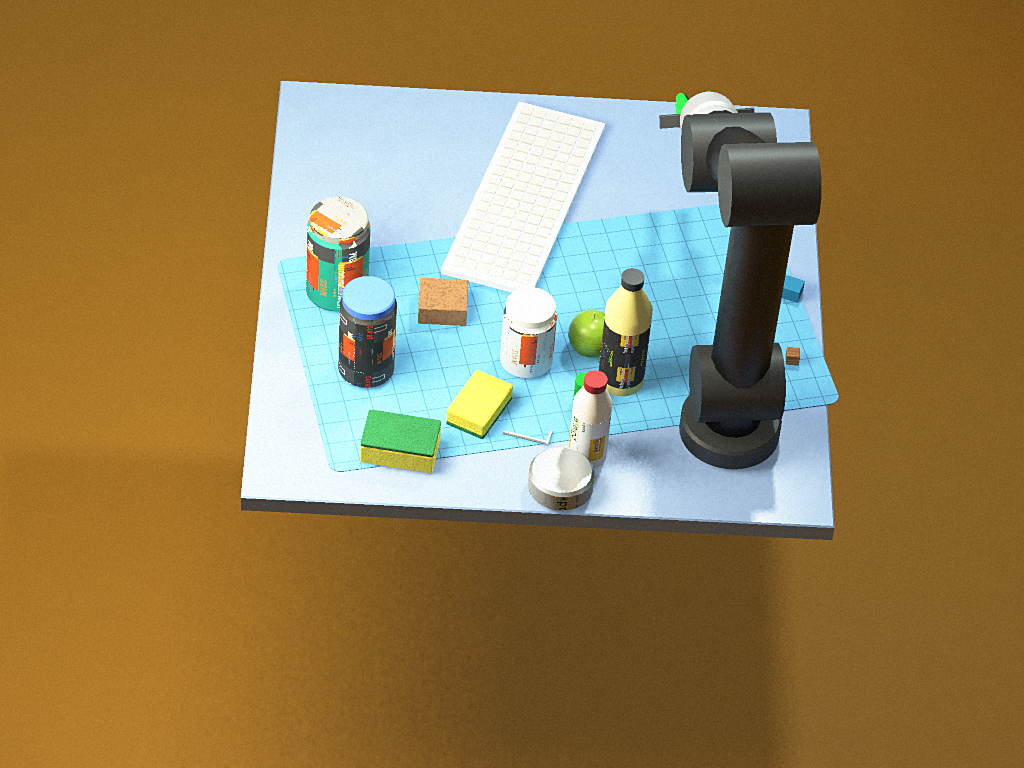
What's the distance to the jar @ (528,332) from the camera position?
It's 14.5 feet away.
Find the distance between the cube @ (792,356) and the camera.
Close to 14.9 feet.
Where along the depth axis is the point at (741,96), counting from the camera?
19.7 feet, roughly.
